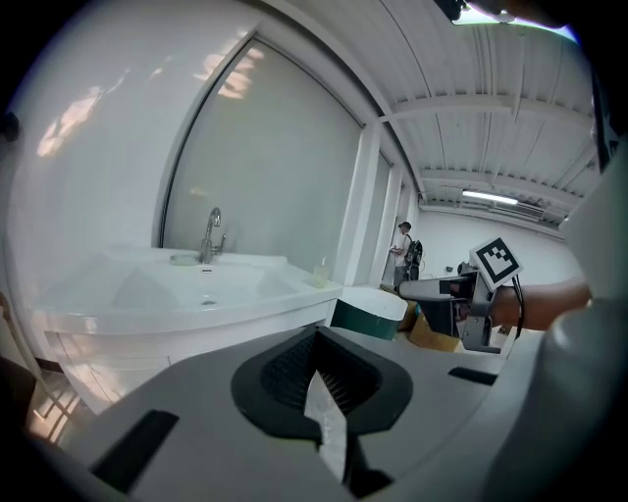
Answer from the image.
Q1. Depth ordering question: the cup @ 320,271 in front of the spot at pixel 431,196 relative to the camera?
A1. Yes.

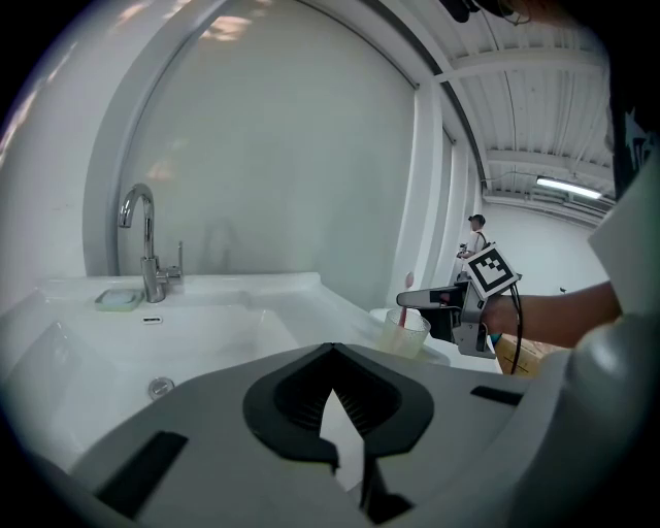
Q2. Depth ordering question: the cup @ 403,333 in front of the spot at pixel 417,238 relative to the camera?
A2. Yes.

